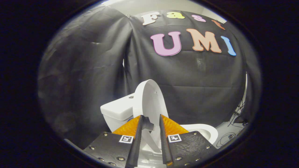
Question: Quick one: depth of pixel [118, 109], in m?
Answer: 0.221 meters.

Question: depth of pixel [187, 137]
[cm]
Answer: 6.0 centimeters.

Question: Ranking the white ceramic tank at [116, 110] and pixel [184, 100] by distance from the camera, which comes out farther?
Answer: Pixel [184, 100].

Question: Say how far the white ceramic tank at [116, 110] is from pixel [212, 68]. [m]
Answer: 0.817 meters.

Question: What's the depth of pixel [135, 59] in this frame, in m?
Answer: 0.727 meters.

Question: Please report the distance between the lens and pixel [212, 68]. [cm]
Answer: 54.2 centimeters.

